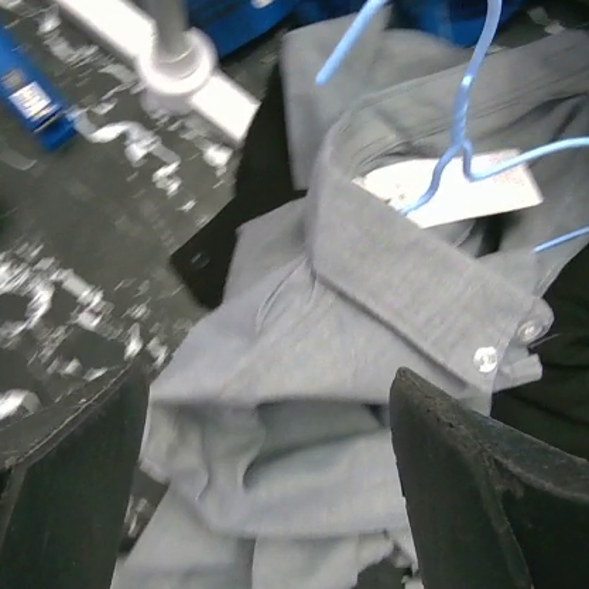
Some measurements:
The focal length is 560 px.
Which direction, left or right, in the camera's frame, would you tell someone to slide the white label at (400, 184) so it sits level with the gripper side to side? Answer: left
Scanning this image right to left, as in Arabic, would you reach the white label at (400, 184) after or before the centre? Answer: before
